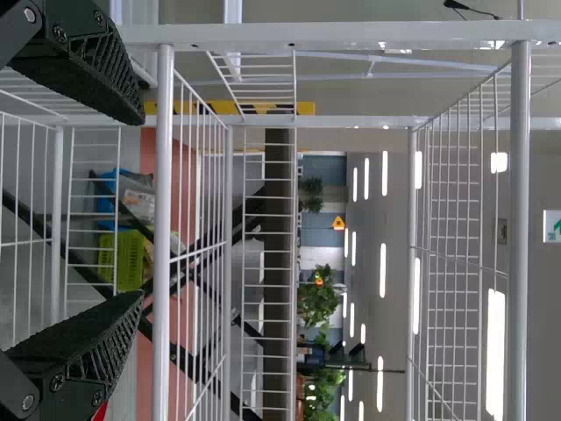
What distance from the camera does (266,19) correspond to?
156.4 centimetres

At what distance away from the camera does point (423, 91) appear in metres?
1.49

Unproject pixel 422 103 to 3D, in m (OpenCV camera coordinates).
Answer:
(0.619, -0.450, 1.492)

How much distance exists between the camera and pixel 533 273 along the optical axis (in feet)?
7.35

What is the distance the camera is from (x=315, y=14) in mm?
1538

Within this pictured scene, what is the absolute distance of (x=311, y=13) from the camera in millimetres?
1540

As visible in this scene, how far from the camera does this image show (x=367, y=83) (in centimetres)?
151.2

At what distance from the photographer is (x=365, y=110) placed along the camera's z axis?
1.51 metres

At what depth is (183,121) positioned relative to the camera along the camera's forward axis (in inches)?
20.60

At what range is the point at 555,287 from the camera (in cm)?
210.0
